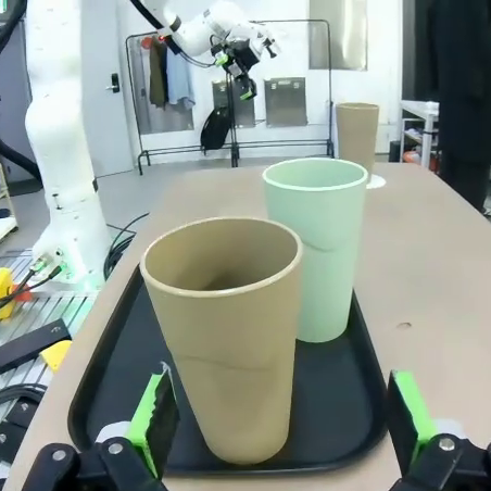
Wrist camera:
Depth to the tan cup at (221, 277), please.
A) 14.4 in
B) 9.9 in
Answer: B)
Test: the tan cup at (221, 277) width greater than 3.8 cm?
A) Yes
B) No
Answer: A)
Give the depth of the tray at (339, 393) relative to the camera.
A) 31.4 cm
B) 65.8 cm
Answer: A)
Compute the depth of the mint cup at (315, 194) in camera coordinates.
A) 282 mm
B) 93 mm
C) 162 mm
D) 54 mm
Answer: A)
